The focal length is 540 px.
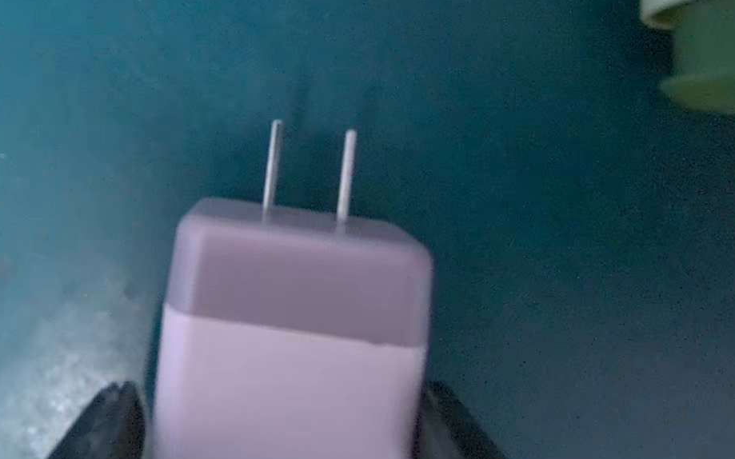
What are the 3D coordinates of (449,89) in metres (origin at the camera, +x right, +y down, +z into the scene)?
(0.016, -0.027, 0.114)

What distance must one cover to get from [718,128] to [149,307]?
0.12 m

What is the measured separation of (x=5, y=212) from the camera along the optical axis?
9.8cm

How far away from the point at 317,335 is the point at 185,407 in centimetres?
2.2

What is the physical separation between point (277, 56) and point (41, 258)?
0.203ft

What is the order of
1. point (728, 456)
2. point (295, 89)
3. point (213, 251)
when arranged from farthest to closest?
point (728, 456), point (295, 89), point (213, 251)

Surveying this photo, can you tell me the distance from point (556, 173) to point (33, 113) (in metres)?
0.11

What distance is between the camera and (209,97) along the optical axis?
0.341 ft

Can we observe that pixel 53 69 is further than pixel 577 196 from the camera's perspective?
No

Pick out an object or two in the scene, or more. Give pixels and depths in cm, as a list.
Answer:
- pink plug (289,455): 8.6 cm

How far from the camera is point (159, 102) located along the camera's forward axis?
102 mm

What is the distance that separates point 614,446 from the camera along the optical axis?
4.99 inches

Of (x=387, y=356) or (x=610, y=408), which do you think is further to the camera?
(x=610, y=408)

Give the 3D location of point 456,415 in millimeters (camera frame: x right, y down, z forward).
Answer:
(12, 26, 94)

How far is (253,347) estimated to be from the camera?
0.271 ft

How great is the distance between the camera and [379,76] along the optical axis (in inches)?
4.35

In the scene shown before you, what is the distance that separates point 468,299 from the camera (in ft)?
0.39

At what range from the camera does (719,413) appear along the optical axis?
13.0cm
